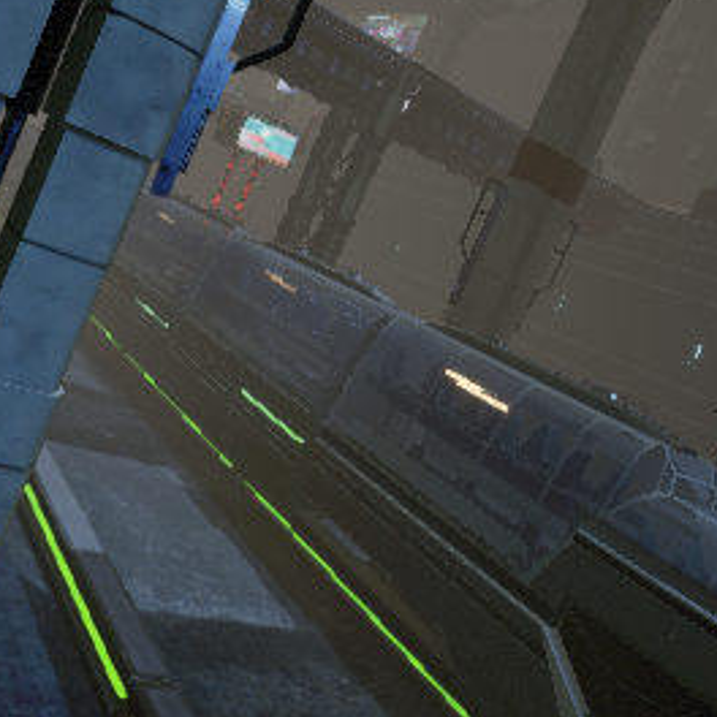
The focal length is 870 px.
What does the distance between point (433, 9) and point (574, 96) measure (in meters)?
37.8

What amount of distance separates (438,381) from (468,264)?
657cm

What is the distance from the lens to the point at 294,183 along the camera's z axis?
57007mm

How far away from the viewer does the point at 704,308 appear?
3289 cm

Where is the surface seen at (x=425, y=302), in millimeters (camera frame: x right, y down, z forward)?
(3154, -2970, 44280)

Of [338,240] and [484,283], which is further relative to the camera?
[338,240]

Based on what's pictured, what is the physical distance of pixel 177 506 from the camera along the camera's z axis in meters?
19.5

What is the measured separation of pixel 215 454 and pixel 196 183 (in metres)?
48.9

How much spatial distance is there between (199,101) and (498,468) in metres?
9.77

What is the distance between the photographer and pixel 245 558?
18524mm

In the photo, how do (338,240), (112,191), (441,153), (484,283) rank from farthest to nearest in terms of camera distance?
(441,153) > (338,240) > (484,283) > (112,191)

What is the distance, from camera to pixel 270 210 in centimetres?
5896

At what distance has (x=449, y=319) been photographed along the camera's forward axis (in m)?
23.5

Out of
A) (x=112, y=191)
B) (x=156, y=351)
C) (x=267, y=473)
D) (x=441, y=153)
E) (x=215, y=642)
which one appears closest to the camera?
(x=112, y=191)

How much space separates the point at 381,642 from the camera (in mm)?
17357

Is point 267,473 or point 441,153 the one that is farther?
point 441,153

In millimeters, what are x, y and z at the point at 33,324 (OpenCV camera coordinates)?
(-2545, -277, 6544)

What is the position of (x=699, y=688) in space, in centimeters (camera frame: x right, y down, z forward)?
(410, 398, 1157)

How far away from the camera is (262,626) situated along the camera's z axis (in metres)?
15.9

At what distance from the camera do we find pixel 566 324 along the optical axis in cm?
3763

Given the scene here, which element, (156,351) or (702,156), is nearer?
(156,351)

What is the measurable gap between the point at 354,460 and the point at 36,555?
20.6 ft

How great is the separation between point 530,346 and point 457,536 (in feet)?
80.7
